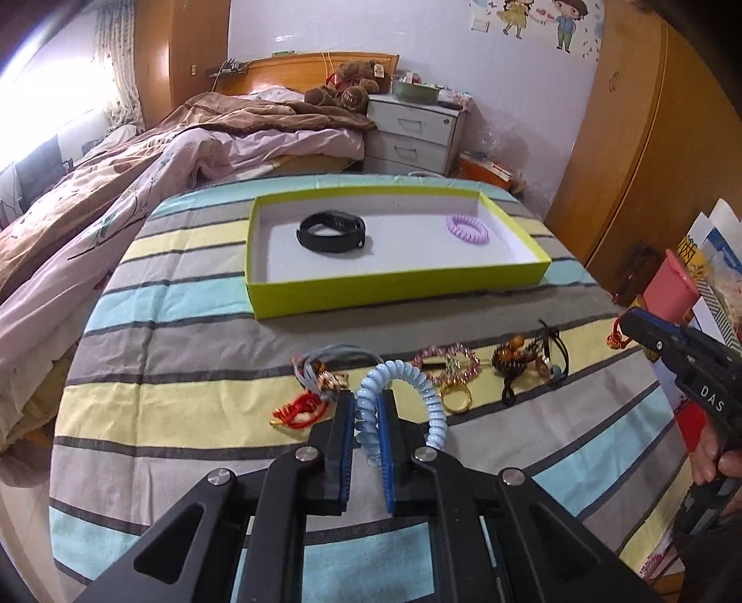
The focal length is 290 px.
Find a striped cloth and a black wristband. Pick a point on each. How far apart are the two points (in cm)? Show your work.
Striped cloth: pixel (176, 381), depth: about 15.5 cm
Black wristband: pixel (351, 229), depth: about 26.7 cm
Gap in the image plane: about 17.1 cm
Depth gap = 26.7 - 15.5 = 11.2 cm
Distance = sqrt(gap in the image plane^2 + depth gap^2) = sqrt(17.1^2 + 11.2^2) = 20.4 cm
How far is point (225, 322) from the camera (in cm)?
19.2
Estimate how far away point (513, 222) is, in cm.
28.2
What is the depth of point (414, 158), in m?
1.092
